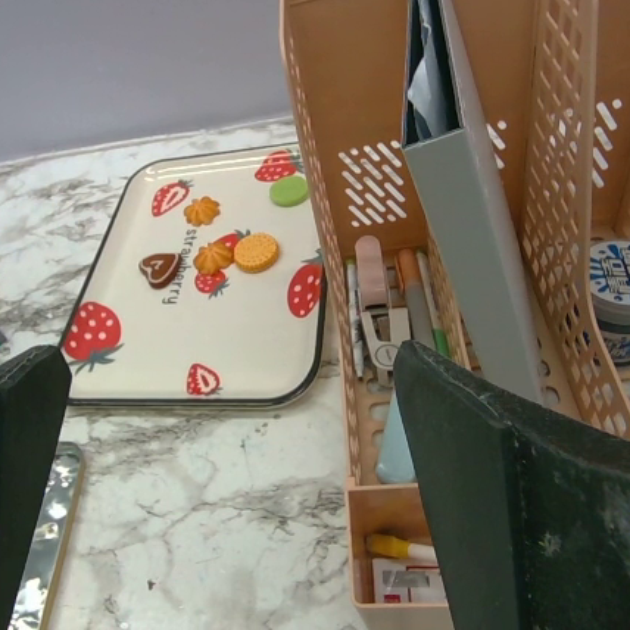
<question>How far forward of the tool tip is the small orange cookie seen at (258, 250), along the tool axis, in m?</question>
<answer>Approximately 0.326 m.</answer>
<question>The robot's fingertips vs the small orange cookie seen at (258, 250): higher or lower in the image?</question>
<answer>Lower.</answer>
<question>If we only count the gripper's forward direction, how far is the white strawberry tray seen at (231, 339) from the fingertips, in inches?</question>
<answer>Approximately 8.9 in.</answer>
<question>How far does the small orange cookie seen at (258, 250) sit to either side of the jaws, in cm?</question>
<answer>1.9 cm to the right.</answer>
